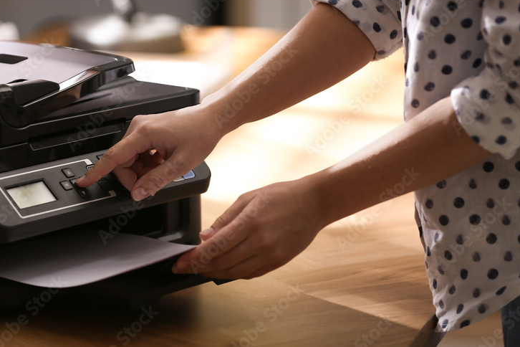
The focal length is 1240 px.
distance between the printer paper tray near (143, 284) and the white paper in printer tray near (74, 257): 7 cm
farther-by point (377, 226) vs the printer control panel near (59, 197): 31 cm
depth at the printer paper tray near (143, 284): 111 cm
the white paper in printer tray near (74, 257) z distance from camera: 112 cm
measured depth of point (452, 23): 102 cm
point (447, 249) depth: 105 cm
